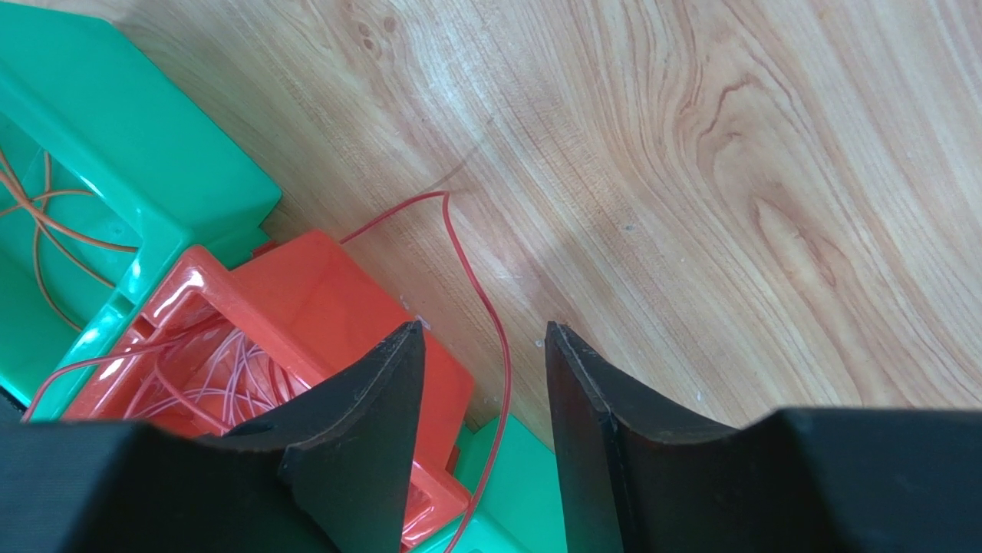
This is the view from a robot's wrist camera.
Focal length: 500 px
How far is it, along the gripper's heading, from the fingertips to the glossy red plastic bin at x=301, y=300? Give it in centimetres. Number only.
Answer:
2.2
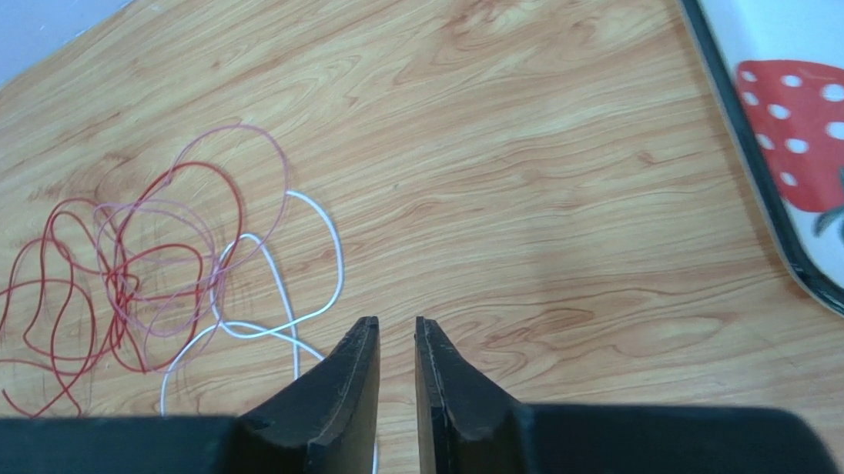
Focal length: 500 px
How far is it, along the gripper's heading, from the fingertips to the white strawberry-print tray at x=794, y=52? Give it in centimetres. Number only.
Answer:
12.5
